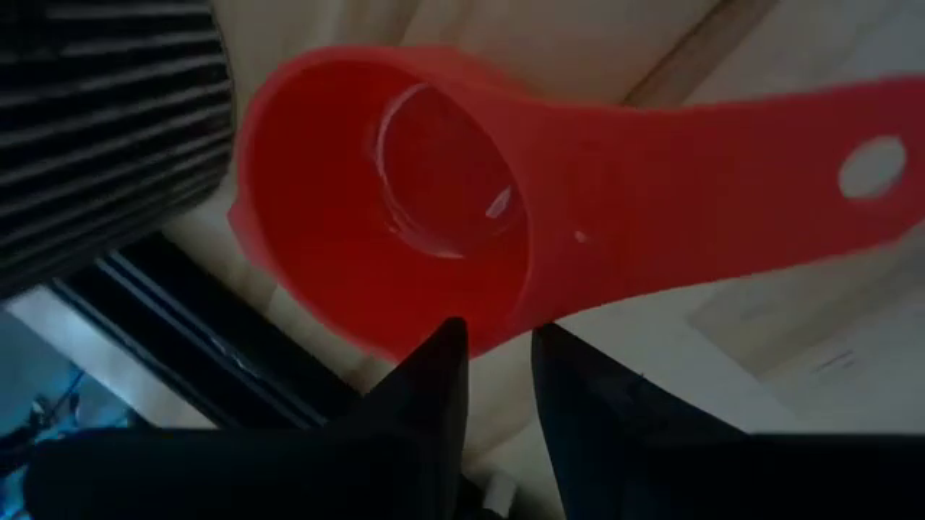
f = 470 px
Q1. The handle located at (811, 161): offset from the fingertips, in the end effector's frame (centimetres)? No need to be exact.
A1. right 6 centimetres; up 4 centimetres; forward 1 centimetre

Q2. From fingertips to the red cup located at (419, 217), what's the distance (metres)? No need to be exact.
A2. 0.06 metres

